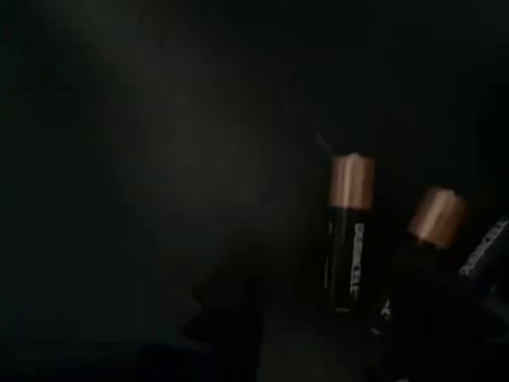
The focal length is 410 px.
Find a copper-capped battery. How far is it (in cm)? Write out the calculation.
Location: (352, 165)
Edges: (350, 208), (354, 154)
Size in pixels = √((354 - 350)² + (208 - 154)²) = 54 px
Real size ≈ 1.7 cm
Distance from the camera = focal length × real size / size in pixels = 410 × 1.7 / 54 = 12.9 cm
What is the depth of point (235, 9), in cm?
15.3
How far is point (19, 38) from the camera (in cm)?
16.8
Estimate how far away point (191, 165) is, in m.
0.152
